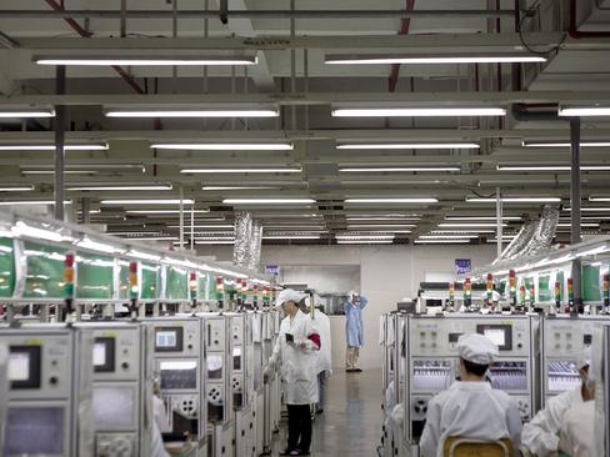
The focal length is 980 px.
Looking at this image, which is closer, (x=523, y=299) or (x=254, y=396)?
(x=254, y=396)

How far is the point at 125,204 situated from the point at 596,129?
8812mm

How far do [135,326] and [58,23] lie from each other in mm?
4454

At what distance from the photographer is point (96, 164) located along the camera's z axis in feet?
38.8

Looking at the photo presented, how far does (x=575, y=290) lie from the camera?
32.7ft

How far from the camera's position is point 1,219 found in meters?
5.05

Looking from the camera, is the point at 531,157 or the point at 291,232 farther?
the point at 291,232

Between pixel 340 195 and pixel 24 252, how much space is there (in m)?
8.67

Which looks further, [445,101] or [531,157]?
[531,157]

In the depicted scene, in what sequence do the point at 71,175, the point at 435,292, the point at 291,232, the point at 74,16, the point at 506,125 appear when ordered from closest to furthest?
the point at 74,16 → the point at 506,125 → the point at 71,175 → the point at 435,292 → the point at 291,232

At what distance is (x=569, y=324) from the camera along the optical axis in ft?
23.7

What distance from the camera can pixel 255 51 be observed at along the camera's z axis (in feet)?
24.7

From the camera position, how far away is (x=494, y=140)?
36.5 ft

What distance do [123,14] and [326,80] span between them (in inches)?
242

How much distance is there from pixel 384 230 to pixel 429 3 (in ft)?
45.4

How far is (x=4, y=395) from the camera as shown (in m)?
3.85

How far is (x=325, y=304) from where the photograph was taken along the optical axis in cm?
2793

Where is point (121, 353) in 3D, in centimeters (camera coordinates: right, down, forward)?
(-109, 75, 586)

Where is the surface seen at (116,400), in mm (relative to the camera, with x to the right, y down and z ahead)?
(-1129, 1032, 5882)

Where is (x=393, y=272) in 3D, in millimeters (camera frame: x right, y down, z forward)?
(2464, 1241, 27218)

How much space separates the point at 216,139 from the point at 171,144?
1.97 ft

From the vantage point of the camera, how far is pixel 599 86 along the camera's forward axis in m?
8.54

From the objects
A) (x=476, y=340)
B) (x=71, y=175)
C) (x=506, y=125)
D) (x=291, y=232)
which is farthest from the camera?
(x=291, y=232)
